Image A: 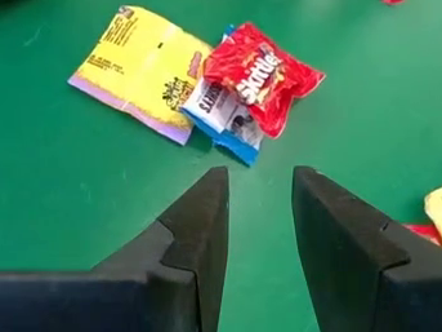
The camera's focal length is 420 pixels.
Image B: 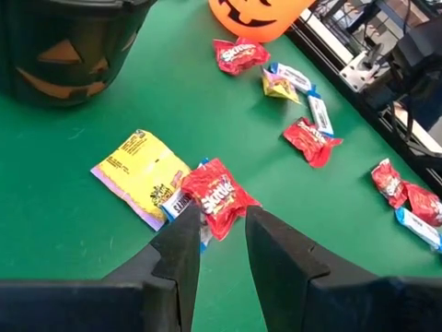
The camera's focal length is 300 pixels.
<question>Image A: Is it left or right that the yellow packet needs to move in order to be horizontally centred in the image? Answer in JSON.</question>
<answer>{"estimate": "right"}</answer>
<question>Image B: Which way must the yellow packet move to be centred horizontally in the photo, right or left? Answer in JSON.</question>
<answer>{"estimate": "right"}</answer>
